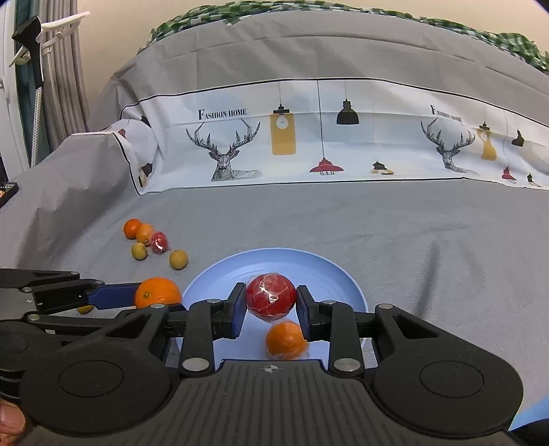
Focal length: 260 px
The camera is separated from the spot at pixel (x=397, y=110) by 0.553 m.
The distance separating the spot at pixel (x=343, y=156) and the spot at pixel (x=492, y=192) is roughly 0.419 m.
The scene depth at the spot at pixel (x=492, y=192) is 0.473 m.
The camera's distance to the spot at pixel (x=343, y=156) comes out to 0.615 m.
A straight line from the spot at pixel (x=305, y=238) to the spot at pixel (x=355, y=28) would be 0.580 m long.
